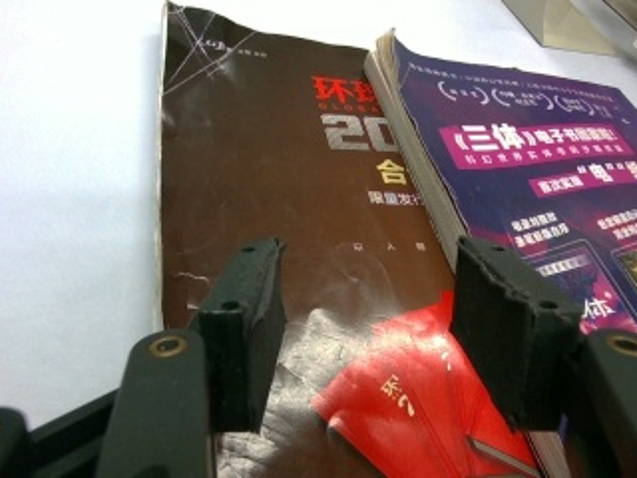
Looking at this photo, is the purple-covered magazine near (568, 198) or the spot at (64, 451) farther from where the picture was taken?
The purple-covered magazine near (568, 198).
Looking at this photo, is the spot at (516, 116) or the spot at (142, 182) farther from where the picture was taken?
The spot at (516, 116).
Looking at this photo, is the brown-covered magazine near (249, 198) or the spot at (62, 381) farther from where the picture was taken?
The brown-covered magazine near (249, 198).
